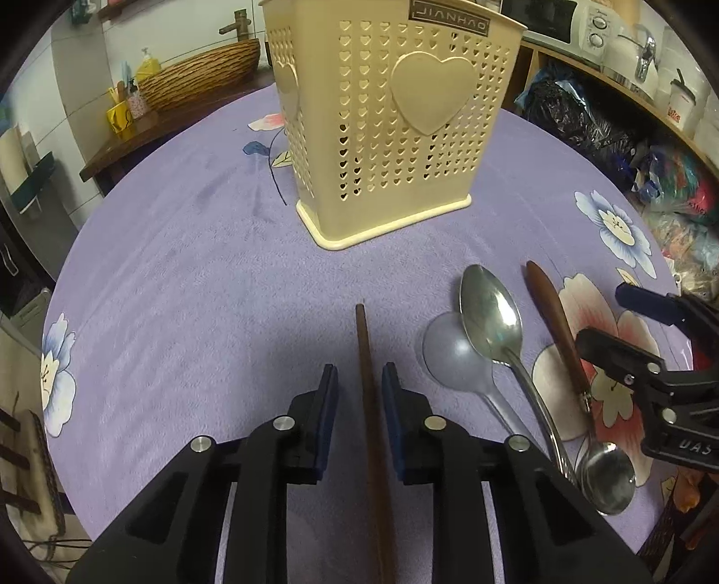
the brown chopstick seen at (365,359) camera depth (mm): 134
distance camera to the metal spoon seen at (492,314) (mm): 133
lens-to-cream heart-patterned utensil holder seen at (396,134) distance (mm): 123
